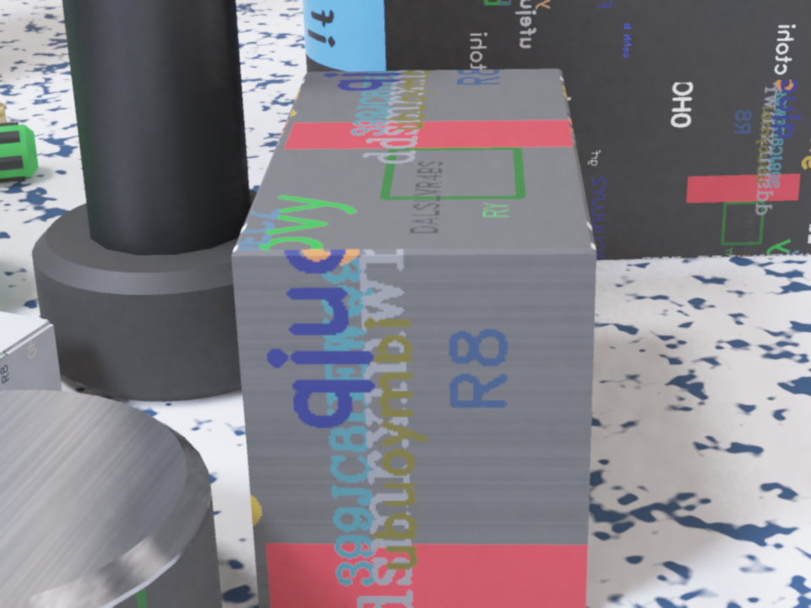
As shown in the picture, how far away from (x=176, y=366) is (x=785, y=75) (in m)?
0.193

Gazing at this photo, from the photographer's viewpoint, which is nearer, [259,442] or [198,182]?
[259,442]

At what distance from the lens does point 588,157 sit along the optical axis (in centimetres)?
43.3

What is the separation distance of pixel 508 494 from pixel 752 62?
19.7 cm

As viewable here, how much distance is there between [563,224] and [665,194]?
0.180 meters

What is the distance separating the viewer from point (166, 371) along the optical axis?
14.26 inches

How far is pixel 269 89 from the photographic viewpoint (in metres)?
0.630

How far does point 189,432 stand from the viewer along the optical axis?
355 millimetres

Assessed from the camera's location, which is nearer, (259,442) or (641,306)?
(259,442)

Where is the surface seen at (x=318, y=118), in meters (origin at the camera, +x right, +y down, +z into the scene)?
(-0.019, -0.041, 0.328)

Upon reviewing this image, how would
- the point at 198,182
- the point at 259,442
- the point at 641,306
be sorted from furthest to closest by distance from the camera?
the point at 641,306, the point at 198,182, the point at 259,442

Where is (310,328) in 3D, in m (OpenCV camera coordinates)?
(-0.017, 0.004, 0.262)

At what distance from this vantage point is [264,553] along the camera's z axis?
0.282 meters

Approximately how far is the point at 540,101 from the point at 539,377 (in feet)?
0.306

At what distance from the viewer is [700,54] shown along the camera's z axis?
42.1 centimetres

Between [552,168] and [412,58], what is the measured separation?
0.450 ft

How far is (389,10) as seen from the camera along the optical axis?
0.415 metres

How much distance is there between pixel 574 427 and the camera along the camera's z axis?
0.878 feet

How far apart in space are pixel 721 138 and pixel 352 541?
0.205m

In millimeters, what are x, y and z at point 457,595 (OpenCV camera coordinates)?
(10, 56, 284)

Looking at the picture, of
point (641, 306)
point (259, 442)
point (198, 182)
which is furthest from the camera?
point (641, 306)

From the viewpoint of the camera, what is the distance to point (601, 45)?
41.9cm
